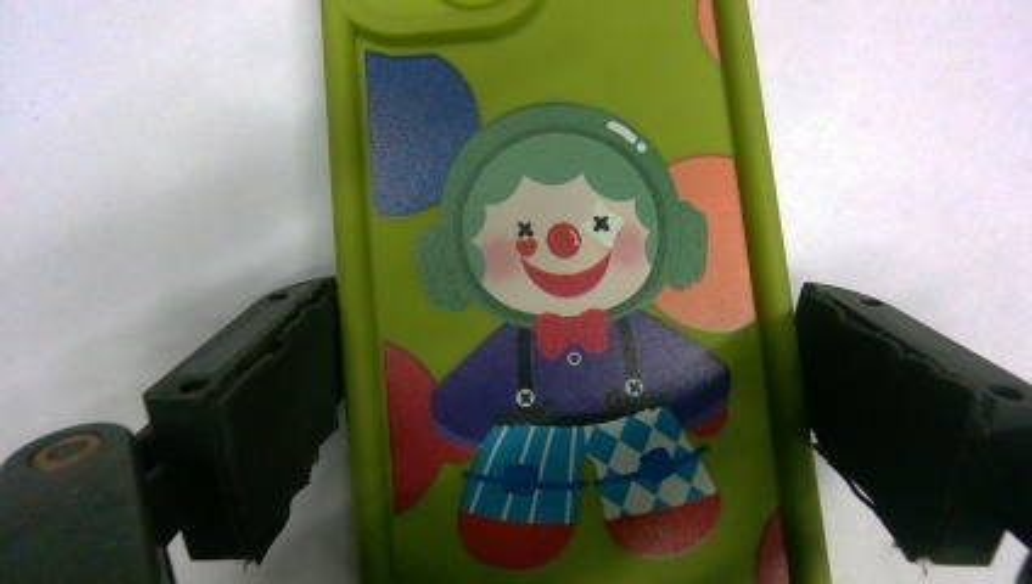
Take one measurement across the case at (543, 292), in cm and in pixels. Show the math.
Physical span ≈ 6.9 cm
Edges: (342, 304), (784, 278)
Span in the image = sqrt((784 - 342)^2 + (304 - 278)^2) = 443 px
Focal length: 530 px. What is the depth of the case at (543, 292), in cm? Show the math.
Depth = focal length * physical span / span in the image = 530 * 6.9 / 443 = 8.3 cm
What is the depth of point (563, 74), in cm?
8.6
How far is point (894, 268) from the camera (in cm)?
10.2
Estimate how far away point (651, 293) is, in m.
0.08
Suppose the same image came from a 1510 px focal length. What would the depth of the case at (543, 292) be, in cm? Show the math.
Depth = focal length * physical span / span in the image = 1510 * 6.9 / 443 = 23.5 cm
